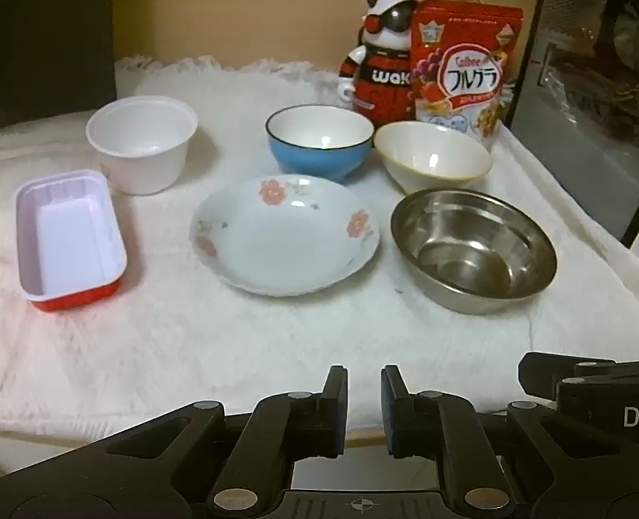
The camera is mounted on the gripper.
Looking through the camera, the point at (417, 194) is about 17.7 inches away.
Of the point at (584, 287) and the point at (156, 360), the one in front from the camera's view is the point at (156, 360).
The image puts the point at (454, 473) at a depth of 2.5 inches.
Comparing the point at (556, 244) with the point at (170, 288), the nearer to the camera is the point at (170, 288).
